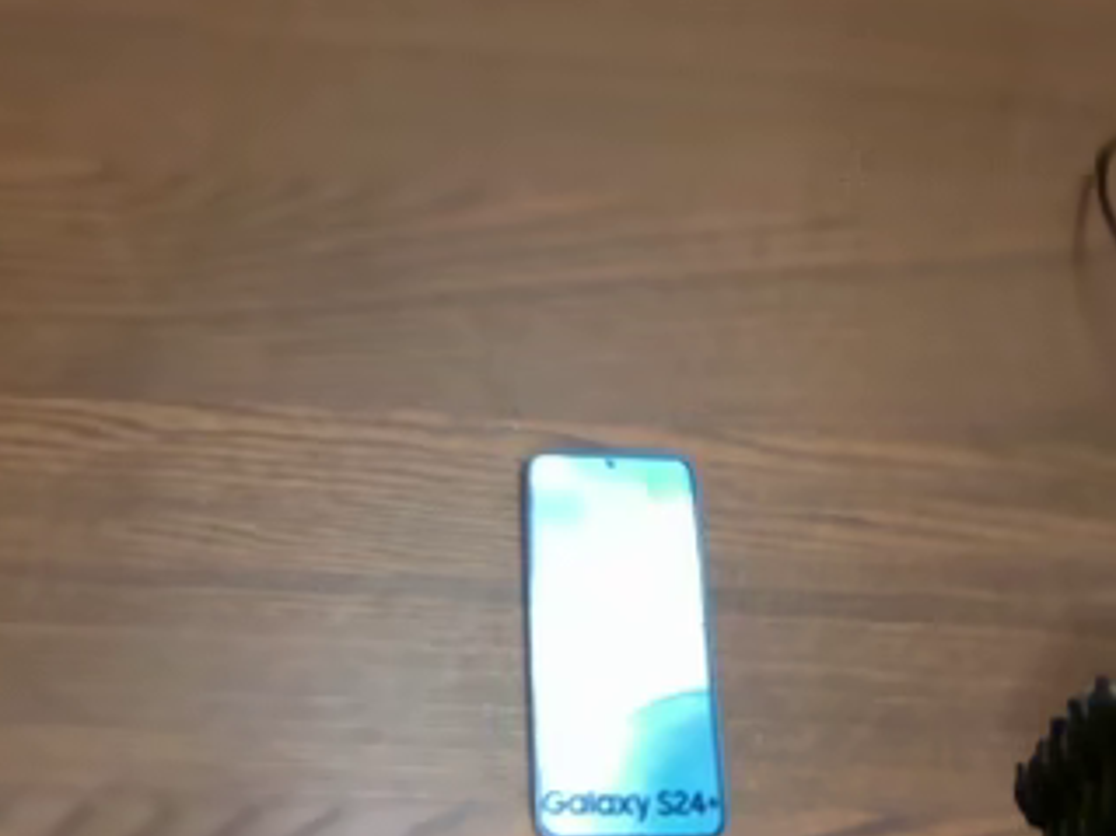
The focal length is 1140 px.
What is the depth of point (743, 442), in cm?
51.9
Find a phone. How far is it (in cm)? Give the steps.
Position in the image: (627, 771)
Opposite edges: (531, 650), (709, 643)
Apparent size = sqrt((709 - 531)^2 + (650 - 643)^2) = 178 px
Physical size: about 7.5 cm
Depth = focal length * physical size / apparent size = 1140 * 7.5 / 178 = 48.0 cm
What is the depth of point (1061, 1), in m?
0.661
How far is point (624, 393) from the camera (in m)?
0.521
